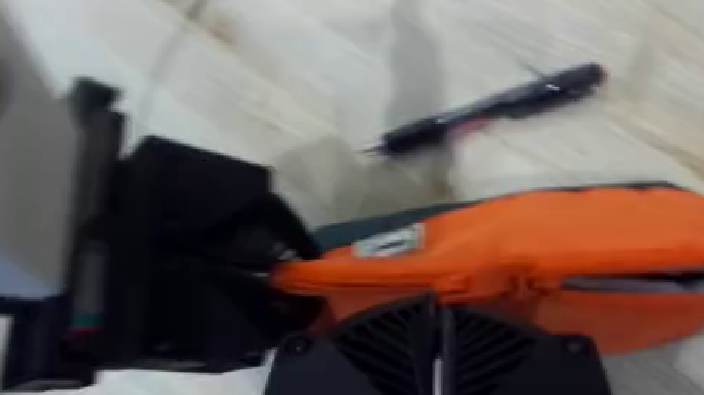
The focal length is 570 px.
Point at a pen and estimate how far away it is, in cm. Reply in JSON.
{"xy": [557, 89], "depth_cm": 30.7}
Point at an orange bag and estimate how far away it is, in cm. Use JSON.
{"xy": [596, 261], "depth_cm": 21.7}
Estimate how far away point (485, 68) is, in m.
0.325
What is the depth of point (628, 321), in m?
0.243
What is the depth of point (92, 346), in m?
0.171
